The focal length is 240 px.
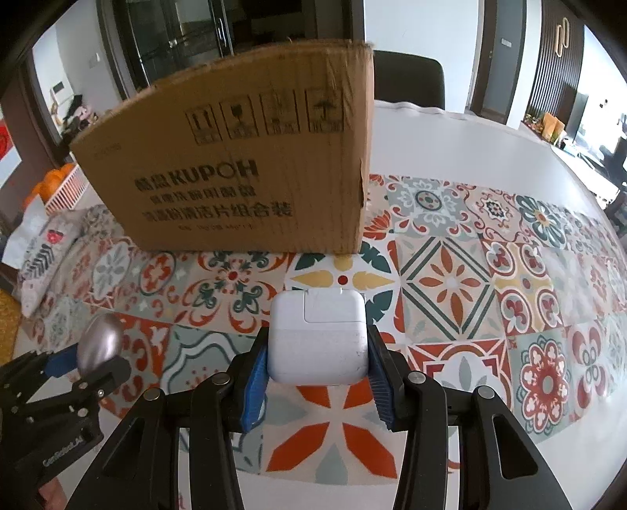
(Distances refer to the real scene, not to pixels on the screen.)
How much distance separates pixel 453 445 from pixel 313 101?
0.706 feet

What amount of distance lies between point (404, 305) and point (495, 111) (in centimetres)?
385.3

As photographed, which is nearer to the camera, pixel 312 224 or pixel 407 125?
pixel 312 224

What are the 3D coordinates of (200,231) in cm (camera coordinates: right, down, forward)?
(-9.6, -3.2, 18.1)

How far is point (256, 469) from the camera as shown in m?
0.113

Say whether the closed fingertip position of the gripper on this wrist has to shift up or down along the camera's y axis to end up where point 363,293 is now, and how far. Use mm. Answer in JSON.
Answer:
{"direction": "up", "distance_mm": 19}

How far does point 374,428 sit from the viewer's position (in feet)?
0.412

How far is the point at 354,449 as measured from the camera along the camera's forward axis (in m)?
0.119

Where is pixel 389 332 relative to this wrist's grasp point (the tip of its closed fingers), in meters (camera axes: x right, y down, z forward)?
(0.050, 0.007, 0.031)

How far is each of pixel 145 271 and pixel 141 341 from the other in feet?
0.258

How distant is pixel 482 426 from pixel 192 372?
0.586 feet

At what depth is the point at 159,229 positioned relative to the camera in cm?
18.1

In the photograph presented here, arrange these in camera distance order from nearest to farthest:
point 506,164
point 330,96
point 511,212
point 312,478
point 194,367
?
point 330,96, point 312,478, point 194,367, point 511,212, point 506,164

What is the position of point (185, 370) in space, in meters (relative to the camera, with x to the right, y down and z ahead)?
(-0.099, 0.076, 0.153)

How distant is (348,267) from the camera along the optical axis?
0.192 m

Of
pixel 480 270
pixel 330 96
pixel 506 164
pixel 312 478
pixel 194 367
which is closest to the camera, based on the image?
pixel 330 96

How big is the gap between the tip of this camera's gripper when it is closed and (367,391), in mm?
53

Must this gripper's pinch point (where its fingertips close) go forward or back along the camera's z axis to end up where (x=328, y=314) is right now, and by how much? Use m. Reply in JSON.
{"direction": "back", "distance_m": 0.021}

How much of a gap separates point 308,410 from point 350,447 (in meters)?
0.037

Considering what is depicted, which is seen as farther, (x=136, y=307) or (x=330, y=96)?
(x=136, y=307)

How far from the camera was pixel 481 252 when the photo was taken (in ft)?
0.624

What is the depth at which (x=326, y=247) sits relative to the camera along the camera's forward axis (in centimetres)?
18.6

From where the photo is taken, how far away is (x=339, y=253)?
0.193 m

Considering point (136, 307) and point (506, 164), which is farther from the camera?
point (506, 164)

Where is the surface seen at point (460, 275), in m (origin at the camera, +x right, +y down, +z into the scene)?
(0.121, 0.005, 0.179)

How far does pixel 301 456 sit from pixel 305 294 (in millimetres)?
105

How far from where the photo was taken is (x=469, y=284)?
17.3 centimetres
